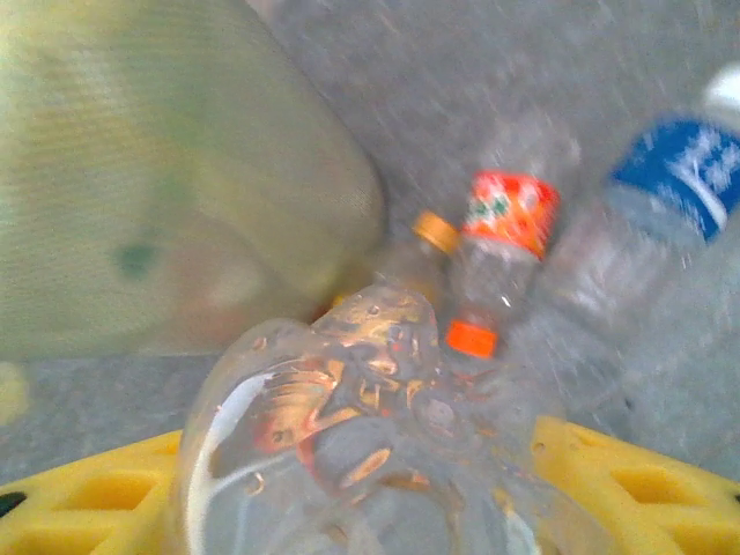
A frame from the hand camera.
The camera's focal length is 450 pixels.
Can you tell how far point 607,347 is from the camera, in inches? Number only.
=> 11
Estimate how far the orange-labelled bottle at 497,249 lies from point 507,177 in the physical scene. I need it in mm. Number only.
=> 44
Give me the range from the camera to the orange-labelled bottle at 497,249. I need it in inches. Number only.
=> 11
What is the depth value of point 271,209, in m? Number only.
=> 0.24
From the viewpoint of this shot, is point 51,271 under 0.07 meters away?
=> no
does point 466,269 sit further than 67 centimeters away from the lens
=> no
